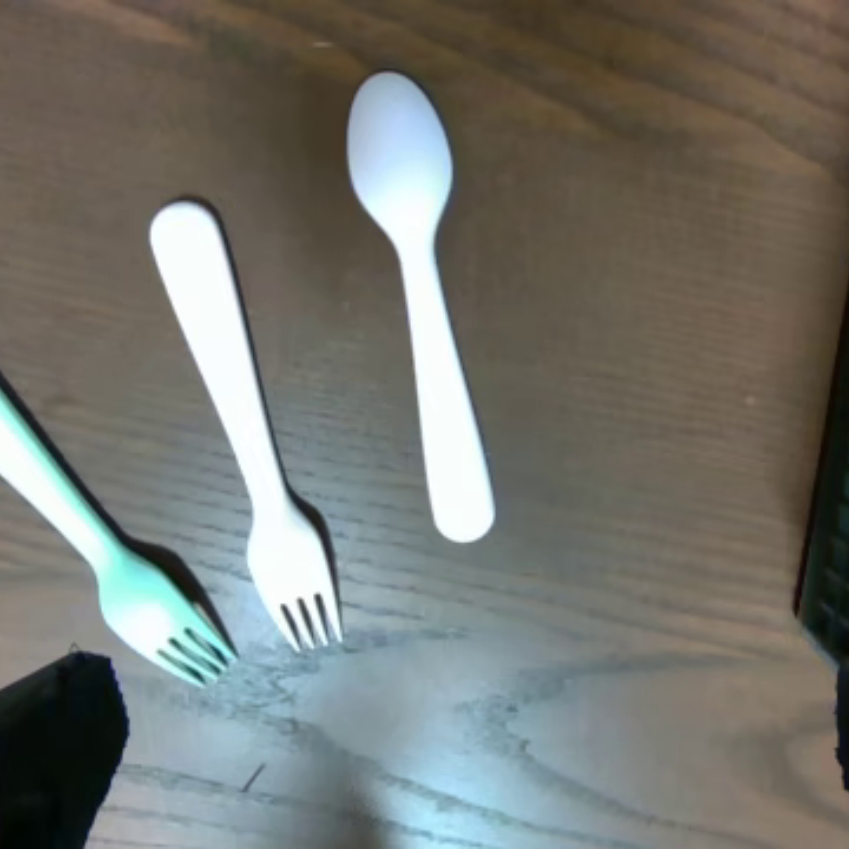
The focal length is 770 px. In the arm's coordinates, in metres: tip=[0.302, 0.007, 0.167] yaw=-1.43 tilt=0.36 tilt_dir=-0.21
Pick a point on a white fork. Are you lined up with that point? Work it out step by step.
White fork: at (286, 550)
Going straight down, the gripper lands at: (401, 463)
Error right in the picture ~ -0.041 m
Error up in the picture ~ -0.031 m
Picture right, in the arm's axes = (cos(yaw), sin(yaw)) = (cos(-1.43), sin(-1.43)) = (0.140, -0.990)
Picture up, in the arm's axes = (-sin(yaw), cos(yaw)) = (0.990, 0.140)
Move = error right * picture right + error up * picture up = -0.041 * (0.140, -0.990) + (-0.031) * (0.990, 0.140) = (-0.036, 0.036) m
Goal = tip + move = (0.302, 0.007) + (-0.036, 0.036) = (0.266, 0.043) m
Length of the move = sqrt((-0.036)**2 + 0.036**2) = 0.051 m
Lined up (within 0.02 m)? 0.051 >= 0.02, so no
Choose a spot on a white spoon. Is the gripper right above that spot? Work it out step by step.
White spoon: at (397, 137)
Going straight down, the gripper lands at: (401, 463)
Error right in the picture ~ -0.002 m
Error up in the picture ~ 0.109 m
Picture right, in the arm's axes = (cos(yaw), sin(yaw)) = (cos(-1.43), sin(-1.43)) = (0.140, -0.990)
Picture up, in the arm's axes = (-sin(yaw), cos(yaw)) = (0.990, 0.140)
Move = error right * picture right + error up * picture up = -0.002 * (0.140, -0.990) + 0.109 * (0.990, 0.140) = (0.108, 0.017) m
Goal = tip + move = (0.302, 0.007) + (0.108, 0.017) = (0.410, 0.024) m
Length of the move = sqrt(0.108**2 + 0.017**2) = 0.109 m
Lined up (within 0.02 m)? 0.109 >= 0.02, so no
